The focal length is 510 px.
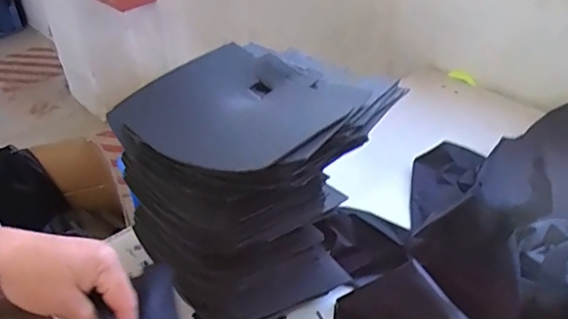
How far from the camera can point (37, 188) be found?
139.2 cm

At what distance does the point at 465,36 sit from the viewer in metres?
1.05

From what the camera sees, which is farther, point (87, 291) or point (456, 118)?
point (456, 118)

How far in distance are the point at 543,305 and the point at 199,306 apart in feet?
1.19

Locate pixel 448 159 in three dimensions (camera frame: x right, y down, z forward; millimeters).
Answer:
(249, 1, 788)

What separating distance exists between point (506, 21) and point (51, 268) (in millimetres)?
901

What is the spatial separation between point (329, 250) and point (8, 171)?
1.02 m

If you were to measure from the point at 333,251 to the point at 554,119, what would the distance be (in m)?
0.49

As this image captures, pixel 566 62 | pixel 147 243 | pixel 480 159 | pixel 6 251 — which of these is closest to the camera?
pixel 6 251

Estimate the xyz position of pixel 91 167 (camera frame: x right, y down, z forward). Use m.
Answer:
(-0.554, 0.024, 1.434)

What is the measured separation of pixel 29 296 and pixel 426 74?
90.7 centimetres

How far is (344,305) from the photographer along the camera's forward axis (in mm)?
615

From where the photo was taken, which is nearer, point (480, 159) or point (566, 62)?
point (480, 159)

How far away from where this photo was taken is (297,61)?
66.2 centimetres

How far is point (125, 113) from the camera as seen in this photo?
604mm

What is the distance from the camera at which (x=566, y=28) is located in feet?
2.94

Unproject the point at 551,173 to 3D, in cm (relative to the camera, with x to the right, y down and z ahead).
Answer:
(37.4, 2.0, 73.2)

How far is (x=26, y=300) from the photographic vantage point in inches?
14.08

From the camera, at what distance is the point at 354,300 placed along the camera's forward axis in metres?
0.61

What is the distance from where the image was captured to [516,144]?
814 millimetres

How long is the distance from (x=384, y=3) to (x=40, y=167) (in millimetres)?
972

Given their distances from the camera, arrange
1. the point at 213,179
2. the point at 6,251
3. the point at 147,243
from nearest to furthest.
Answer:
the point at 6,251 < the point at 213,179 < the point at 147,243

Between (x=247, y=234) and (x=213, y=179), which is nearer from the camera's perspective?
(x=213, y=179)
